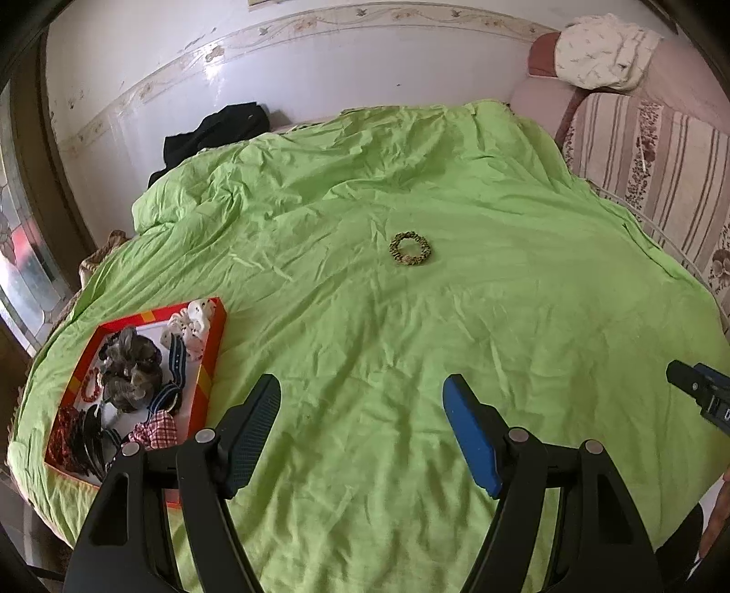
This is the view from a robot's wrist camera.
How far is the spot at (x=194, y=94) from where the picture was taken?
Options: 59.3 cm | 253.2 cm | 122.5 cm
59.3 cm
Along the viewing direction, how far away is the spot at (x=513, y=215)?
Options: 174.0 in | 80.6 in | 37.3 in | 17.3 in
17.3 in
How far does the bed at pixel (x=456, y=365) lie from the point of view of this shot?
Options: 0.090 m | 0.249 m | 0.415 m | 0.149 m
0.249 m
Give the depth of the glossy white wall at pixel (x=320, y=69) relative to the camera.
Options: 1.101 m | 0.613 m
0.613 m
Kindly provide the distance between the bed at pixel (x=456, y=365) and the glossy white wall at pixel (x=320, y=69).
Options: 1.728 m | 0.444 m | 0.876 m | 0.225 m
0.876 m
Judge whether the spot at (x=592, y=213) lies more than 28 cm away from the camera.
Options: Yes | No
Yes
